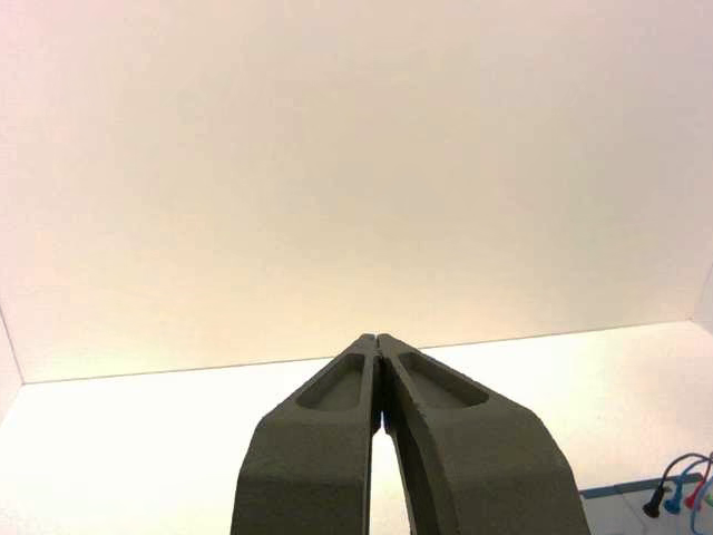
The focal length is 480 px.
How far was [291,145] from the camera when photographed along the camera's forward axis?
0.589m

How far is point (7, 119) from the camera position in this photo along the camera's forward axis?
1.670 feet

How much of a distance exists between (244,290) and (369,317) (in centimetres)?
19.2

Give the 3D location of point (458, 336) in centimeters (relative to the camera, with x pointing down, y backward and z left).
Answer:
(11.2, -79.4, -16.6)

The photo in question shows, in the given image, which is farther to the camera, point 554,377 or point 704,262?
point 704,262

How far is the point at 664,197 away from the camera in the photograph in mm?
755

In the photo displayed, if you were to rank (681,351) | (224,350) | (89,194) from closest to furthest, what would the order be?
(89,194)
(224,350)
(681,351)

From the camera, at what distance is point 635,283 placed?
828 millimetres

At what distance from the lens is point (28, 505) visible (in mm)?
505

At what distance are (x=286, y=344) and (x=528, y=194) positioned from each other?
0.417m

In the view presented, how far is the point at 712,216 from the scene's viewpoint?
79.4 cm

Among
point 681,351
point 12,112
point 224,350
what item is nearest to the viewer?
point 12,112

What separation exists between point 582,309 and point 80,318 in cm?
77.8

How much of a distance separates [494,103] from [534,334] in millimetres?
408

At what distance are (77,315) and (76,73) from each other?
1.018ft

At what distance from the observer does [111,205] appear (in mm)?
576

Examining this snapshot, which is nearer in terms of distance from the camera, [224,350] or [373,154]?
[373,154]

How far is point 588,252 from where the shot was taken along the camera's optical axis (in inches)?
30.39

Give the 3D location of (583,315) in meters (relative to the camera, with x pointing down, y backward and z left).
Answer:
(0.084, -0.836, -0.390)

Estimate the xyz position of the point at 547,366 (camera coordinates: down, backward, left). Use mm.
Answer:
(155, -763, -300)

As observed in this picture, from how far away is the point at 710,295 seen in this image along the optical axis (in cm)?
85.4

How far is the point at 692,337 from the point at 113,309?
94.4 cm

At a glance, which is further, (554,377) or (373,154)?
(554,377)
